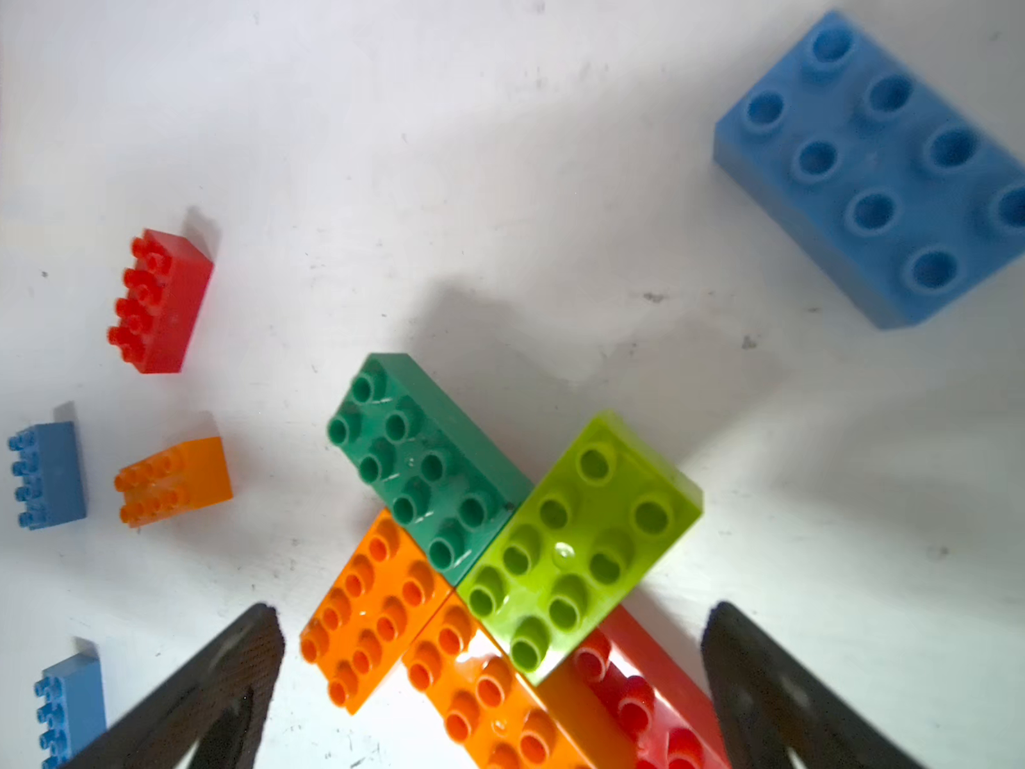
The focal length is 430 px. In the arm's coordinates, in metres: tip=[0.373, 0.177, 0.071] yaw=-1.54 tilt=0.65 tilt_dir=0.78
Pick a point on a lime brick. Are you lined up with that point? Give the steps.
Lime brick: at (579, 532)
Spot straight below the gripper: (531, 585)
Offset right in the picture ≈ 0.013 m
Offset up in the picture ≈ 0.015 m
Picture right, in the arm's axes = (cos(yaw), sin(yaw)) = (cos(-1.54), sin(-1.54)) = (0.031, -1.000)
Picture up, in the arm's axes = (-sin(yaw), cos(yaw)) = (1.000, 0.031)
Move = offset right · picture right + offset up · picture up = 0.013 · (0.031, -1.000) + 0.015 · (1.000, 0.031) = (0.015, -0.013) m
Target = tip + move = (0.373, 0.177) + (0.015, -0.013) = (0.388, 0.164) m
Length of the move = √(0.015² + (-0.013)²) = 0.01985 m
Lined up (within 0.02 m)? 0.01985 < 0.02, so yes
